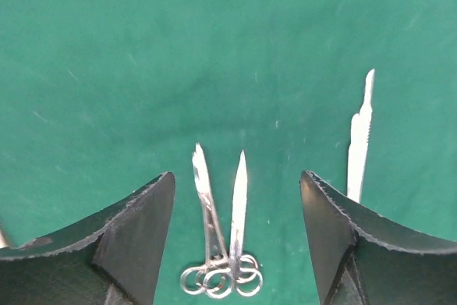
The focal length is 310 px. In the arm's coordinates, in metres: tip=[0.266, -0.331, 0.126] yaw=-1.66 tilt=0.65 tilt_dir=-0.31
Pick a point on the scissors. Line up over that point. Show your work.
Scissors: pixel (222, 264)
Spot straight below the gripper: (221, 129)
Gap right in the image ~ -0.001 m
Gap up in the image ~ -0.126 m
Image right, in the arm's axes = (cos(yaw), sin(yaw)) = (cos(-1.66), sin(-1.66)) = (-0.089, -0.996)
Image up, in the arm's axes = (-sin(yaw), cos(yaw)) = (0.996, -0.089)
Move = gap right * image right + gap up * image up = -0.001 * (-0.089, -0.996) + (-0.126) * (0.996, -0.089) = (-0.125, 0.012) m
Target = tip + move = (0.266, -0.331) + (-0.125, 0.012) = (0.141, -0.319) m
Distance to move = sqrt((-0.125)**2 + 0.012**2) = 0.126 m
Lined up to begin with (within 0.02 m)? 0.126 >= 0.02, so no
